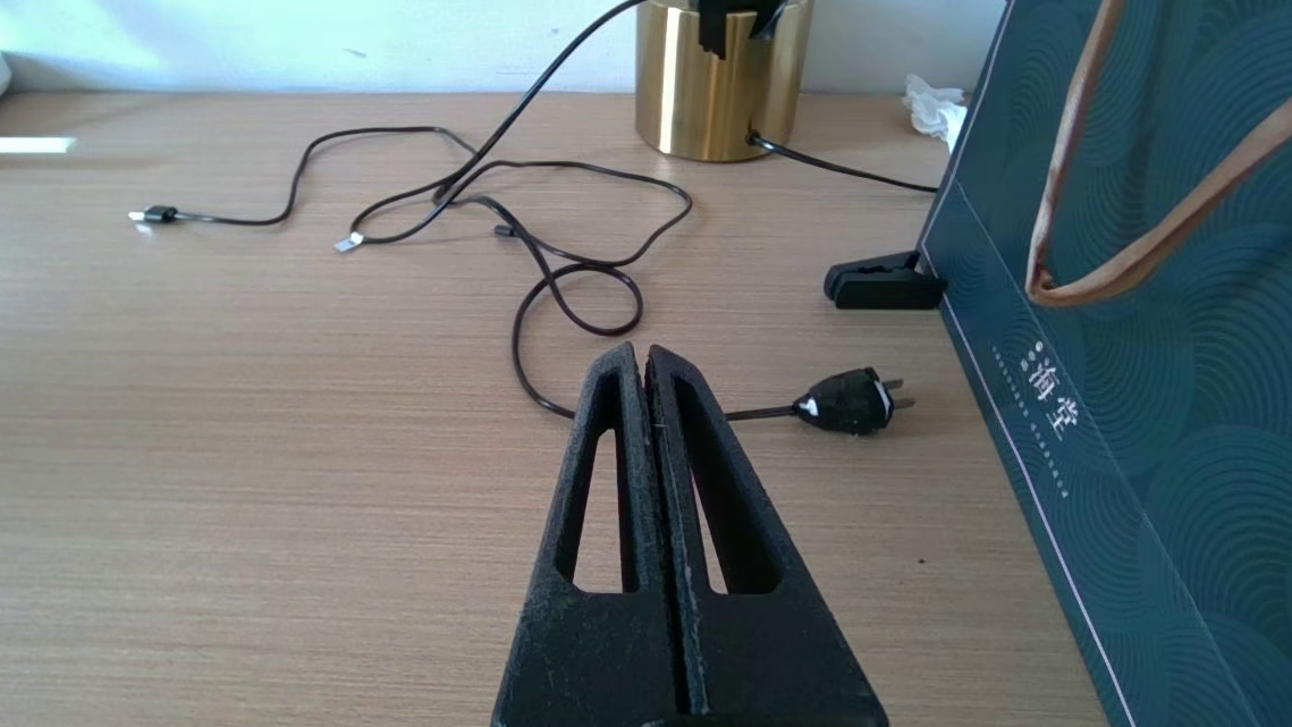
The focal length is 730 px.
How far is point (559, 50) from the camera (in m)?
0.573
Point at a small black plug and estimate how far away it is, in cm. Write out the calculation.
Position in the image: (846, 405)
Endpoints: (804, 420), (892, 391)
Size in pixels = √((892 − 804)² + (420 − 391)²) = 93 px
Real size ≈ 4.3 cm
Distance from the camera = focal length × real size ÷ size in pixels = 730 × 4.3 ÷ 93 = 33.8 cm
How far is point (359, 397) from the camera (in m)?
0.369
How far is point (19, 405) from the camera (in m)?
0.373
